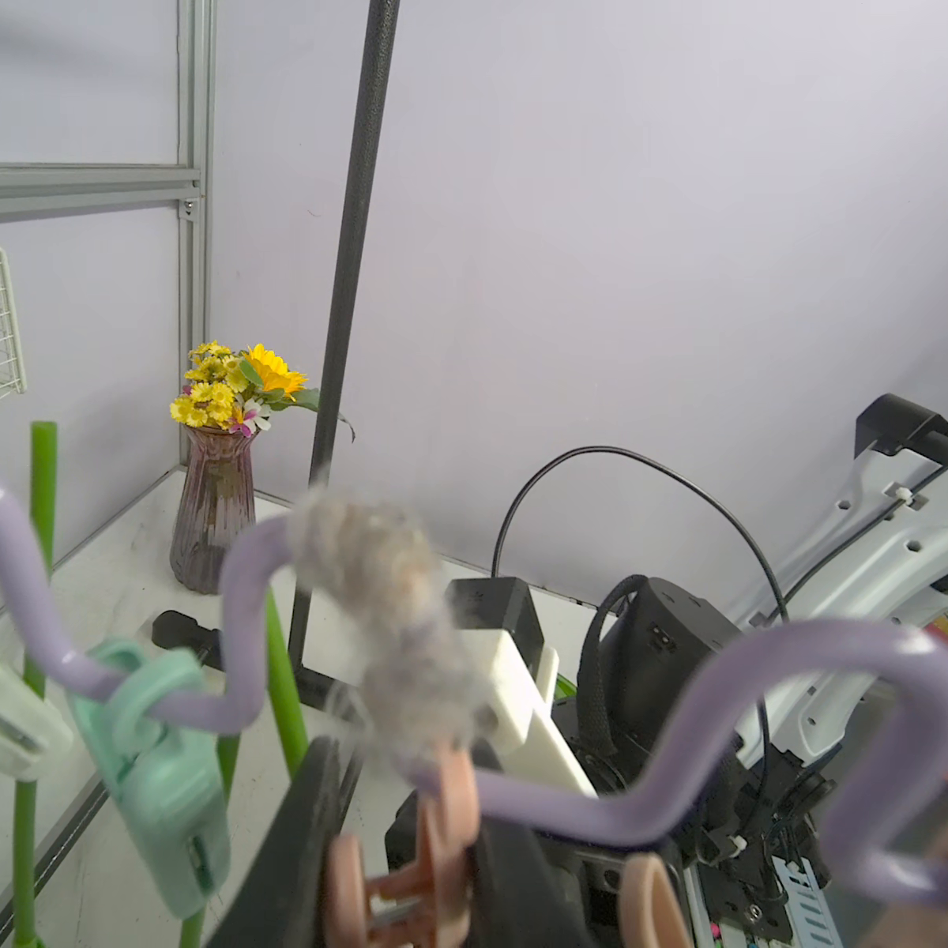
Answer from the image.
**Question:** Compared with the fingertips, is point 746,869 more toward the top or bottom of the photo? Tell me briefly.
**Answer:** Point 746,869 is nearer the bottom of the photo than the fingertips.

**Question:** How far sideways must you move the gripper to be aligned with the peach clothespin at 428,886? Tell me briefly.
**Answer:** 0.4 centimetres to the right or so.

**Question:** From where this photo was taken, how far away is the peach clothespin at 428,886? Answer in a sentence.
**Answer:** It's about 7.6 centimetres away.

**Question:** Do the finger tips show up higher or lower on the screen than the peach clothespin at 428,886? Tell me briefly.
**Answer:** The finger tips are higher in the image.

